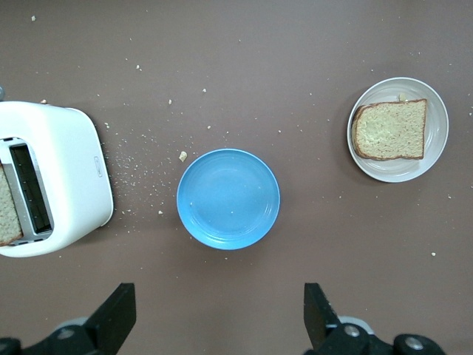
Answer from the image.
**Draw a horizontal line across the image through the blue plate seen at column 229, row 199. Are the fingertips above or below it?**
below

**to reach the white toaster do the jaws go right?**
no

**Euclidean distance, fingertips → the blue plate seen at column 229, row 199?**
about 405 millimetres

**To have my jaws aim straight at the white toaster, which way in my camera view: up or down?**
up

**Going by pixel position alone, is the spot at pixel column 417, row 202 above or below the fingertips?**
above

